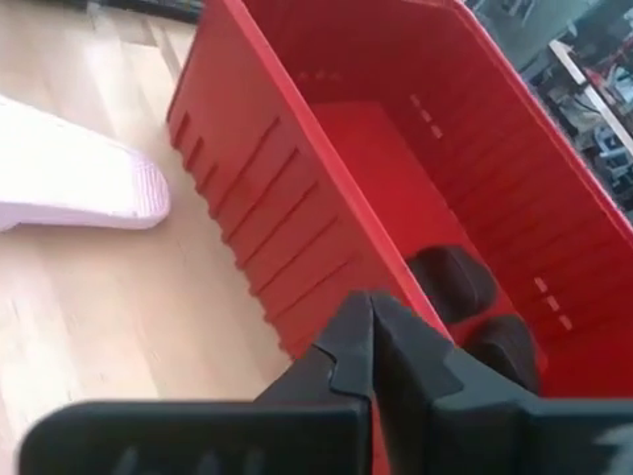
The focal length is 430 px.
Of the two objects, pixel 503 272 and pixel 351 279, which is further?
pixel 503 272

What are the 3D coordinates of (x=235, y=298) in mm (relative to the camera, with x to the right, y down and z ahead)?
(-82, 62, 444)

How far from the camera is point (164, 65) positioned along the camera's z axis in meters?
0.553

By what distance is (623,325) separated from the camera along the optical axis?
56.2 centimetres

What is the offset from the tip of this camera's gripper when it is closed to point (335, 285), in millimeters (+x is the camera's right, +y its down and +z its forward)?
(0, 21, 243)

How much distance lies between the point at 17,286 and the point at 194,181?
0.201 metres

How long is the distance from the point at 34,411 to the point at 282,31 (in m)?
0.426

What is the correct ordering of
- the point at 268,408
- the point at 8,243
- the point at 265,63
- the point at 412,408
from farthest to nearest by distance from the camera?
the point at 8,243 → the point at 265,63 → the point at 412,408 → the point at 268,408

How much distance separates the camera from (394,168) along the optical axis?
691 mm

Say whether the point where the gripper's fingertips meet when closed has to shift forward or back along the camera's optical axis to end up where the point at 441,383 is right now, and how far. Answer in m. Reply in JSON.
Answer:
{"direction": "back", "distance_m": 0.047}

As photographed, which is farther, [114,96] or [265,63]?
[114,96]

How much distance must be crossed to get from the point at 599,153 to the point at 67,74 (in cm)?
325.3

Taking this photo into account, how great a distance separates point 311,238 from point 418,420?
0.290m

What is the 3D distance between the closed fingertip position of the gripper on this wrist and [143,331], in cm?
32.2

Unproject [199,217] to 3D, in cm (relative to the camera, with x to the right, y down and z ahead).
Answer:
(-12.5, -2.2, 46.9)

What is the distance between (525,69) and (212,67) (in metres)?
3.365

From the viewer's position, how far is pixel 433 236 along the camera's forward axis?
2.156 ft

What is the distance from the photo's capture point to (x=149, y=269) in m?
0.409

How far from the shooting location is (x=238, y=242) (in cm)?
45.2

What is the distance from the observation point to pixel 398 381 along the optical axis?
3.15 inches

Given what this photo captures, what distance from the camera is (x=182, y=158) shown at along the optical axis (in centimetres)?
49.3

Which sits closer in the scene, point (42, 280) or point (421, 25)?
point (42, 280)

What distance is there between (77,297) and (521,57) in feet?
14.366

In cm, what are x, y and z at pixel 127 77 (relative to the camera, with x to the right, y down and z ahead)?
(-22.1, -18.7, 50.9)

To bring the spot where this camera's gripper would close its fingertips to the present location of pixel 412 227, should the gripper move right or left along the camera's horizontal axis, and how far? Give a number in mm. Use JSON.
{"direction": "right", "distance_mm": 129}

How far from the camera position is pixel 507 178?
62.9 cm

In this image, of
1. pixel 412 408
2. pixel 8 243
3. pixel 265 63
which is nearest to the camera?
pixel 412 408
